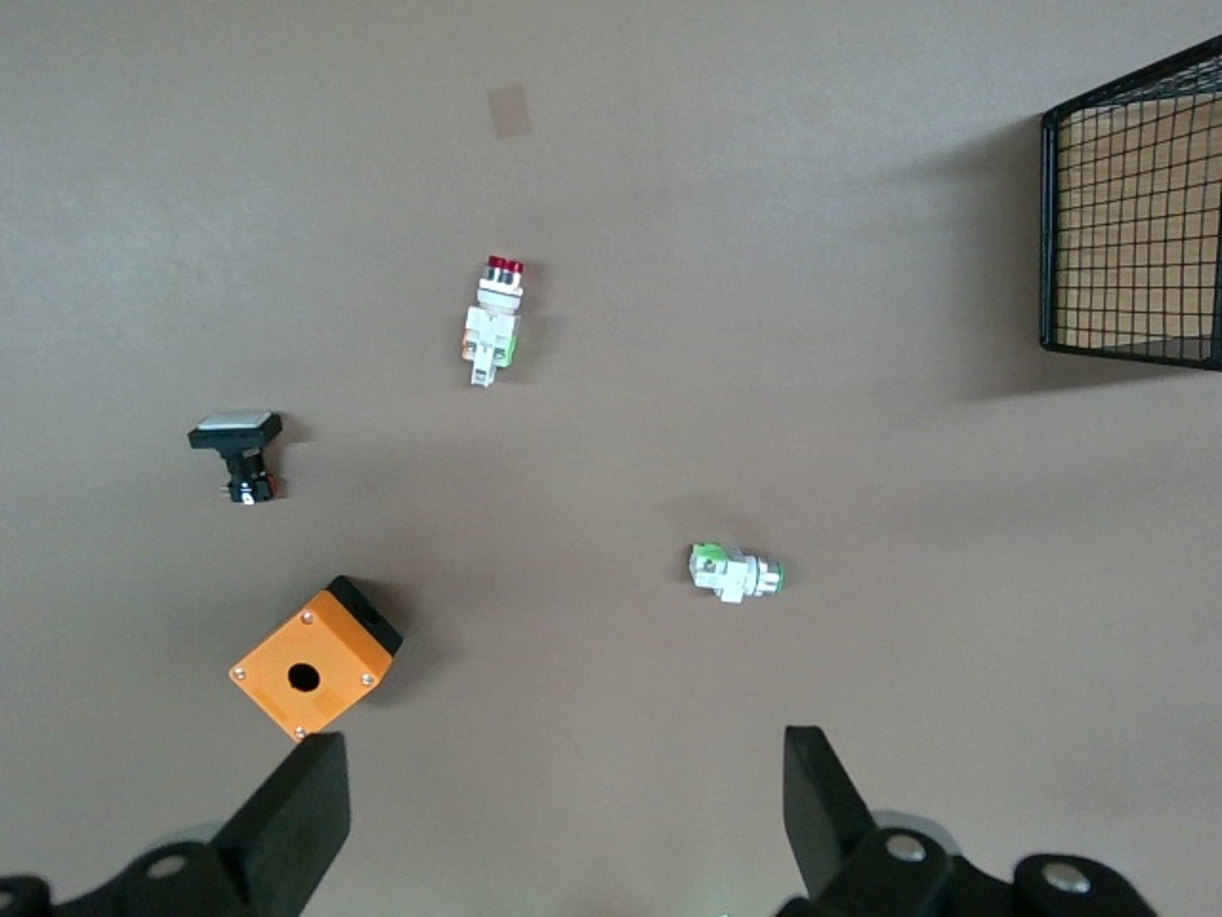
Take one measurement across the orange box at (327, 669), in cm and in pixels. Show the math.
Physical size ≈ 7.0 cm
Edges: (286, 622), (355, 702)
Apparent size = √((355 − 286)² + (702 − 622)²) = 106 px
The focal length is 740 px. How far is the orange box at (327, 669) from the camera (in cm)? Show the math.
Distance = focal length × physical size / apparent size = 740 × 7.0 / 106 = 48.9 cm
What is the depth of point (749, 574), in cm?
51.1
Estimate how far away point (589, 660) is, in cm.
56.3
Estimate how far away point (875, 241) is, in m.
0.495
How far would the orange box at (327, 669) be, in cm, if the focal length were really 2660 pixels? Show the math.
Distance = focal length × physical size / apparent size = 2660 × 7.0 / 106 = 175.7 cm
